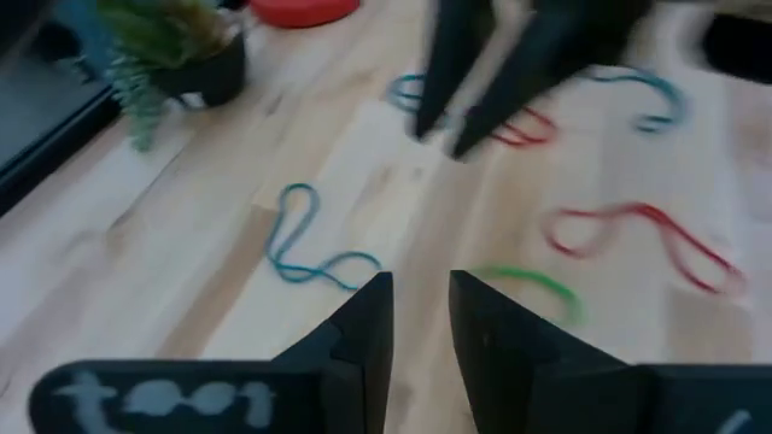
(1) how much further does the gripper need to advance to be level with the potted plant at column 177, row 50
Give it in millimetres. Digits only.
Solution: 251
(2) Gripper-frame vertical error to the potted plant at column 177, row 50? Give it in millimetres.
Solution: up by 79
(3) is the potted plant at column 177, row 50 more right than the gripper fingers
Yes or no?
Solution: No
